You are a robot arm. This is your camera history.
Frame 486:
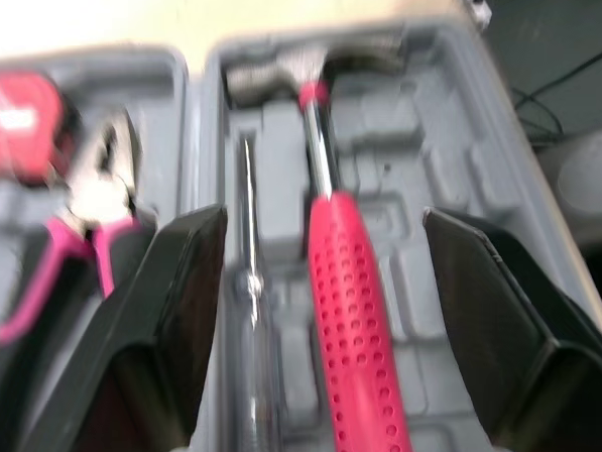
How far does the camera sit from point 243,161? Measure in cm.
About 14.4 cm
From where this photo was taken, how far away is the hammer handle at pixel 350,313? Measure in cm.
About 11.2 cm
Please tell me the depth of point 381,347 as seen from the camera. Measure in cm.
About 10.9 cm
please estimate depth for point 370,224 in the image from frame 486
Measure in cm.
About 14.2 cm
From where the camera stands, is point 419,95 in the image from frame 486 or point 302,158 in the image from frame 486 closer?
Point 302,158 in the image from frame 486
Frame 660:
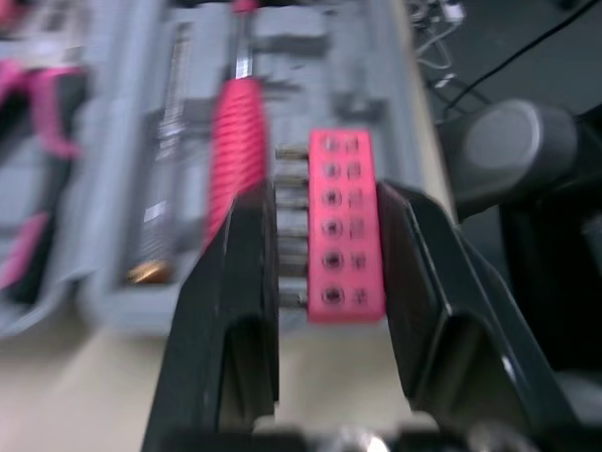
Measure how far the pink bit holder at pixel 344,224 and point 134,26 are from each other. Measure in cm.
About 17.6 cm
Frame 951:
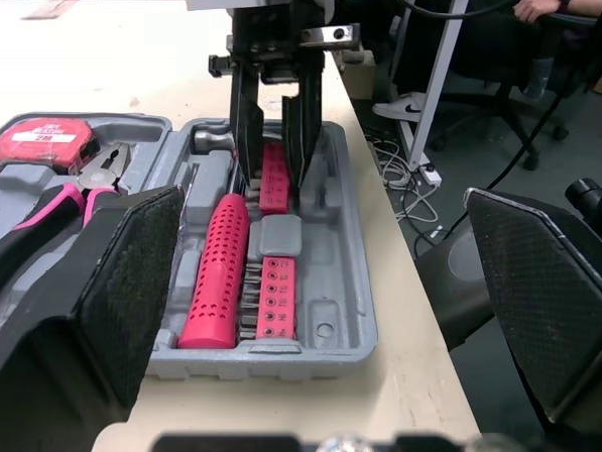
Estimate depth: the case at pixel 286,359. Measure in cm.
About 15.4 cm
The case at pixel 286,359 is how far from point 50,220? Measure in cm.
About 15.3 cm
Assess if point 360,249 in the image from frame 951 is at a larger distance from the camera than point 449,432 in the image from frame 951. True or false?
True
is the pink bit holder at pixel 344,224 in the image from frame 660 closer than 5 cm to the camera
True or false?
False
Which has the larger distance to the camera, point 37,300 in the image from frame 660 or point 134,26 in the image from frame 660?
Point 134,26 in the image from frame 660
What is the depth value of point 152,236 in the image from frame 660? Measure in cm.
About 15.5 cm
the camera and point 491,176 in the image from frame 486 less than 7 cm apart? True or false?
False
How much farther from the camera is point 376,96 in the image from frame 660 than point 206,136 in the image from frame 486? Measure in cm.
5.4 cm
